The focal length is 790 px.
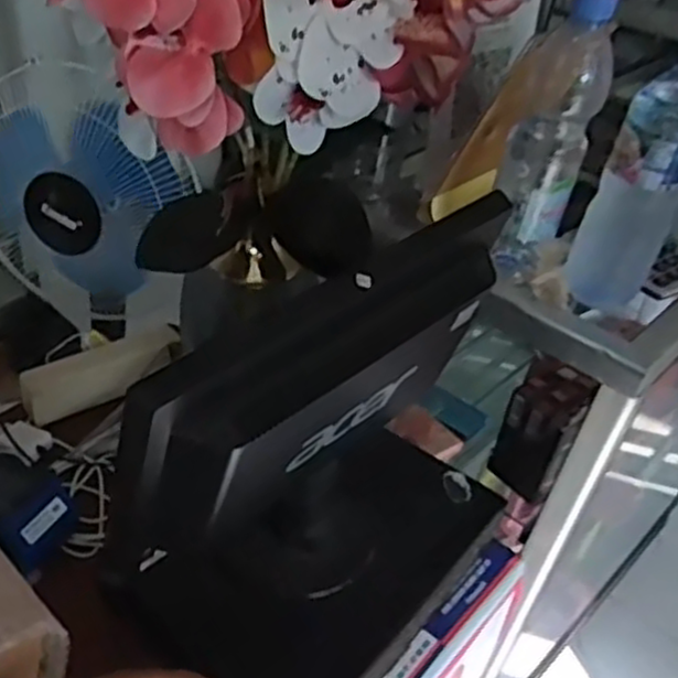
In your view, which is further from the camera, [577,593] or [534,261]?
[577,593]

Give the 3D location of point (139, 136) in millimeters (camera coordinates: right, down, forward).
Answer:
(-187, -187, 723)

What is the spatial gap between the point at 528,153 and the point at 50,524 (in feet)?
1.760

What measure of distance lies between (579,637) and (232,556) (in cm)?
117.8

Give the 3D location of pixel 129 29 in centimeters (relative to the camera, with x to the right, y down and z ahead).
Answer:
(-15.2, -22.2, 56.3)

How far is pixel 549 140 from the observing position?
2.380 ft

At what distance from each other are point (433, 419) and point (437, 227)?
1.592 ft

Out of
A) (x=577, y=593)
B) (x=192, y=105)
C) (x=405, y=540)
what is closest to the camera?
(x=192, y=105)

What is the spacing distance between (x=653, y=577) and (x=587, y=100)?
4.416 ft

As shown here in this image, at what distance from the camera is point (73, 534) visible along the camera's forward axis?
0.736 m

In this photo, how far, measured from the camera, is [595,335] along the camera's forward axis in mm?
709

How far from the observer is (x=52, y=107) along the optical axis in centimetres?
187.7

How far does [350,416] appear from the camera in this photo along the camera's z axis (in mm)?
603

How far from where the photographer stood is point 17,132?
3.901 feet

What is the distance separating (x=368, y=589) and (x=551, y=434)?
0.776 feet

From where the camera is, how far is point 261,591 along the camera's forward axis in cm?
67.7

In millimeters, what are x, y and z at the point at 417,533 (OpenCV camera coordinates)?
(70, 184, 764)

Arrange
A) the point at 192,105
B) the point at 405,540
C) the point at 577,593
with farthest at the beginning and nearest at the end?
the point at 577,593, the point at 405,540, the point at 192,105

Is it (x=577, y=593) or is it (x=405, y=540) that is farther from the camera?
(x=577, y=593)

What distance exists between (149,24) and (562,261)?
0.422 meters

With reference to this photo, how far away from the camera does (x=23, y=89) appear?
6.094 feet

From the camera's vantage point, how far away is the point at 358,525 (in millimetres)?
752
